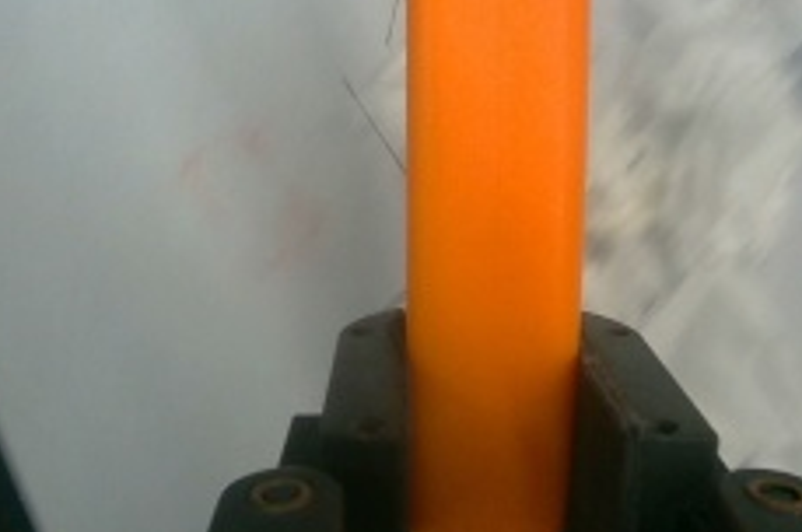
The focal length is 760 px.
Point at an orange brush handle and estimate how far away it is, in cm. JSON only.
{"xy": [495, 8], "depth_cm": 8.4}
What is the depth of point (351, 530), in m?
0.078
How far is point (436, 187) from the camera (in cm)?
8.9
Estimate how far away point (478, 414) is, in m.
0.092
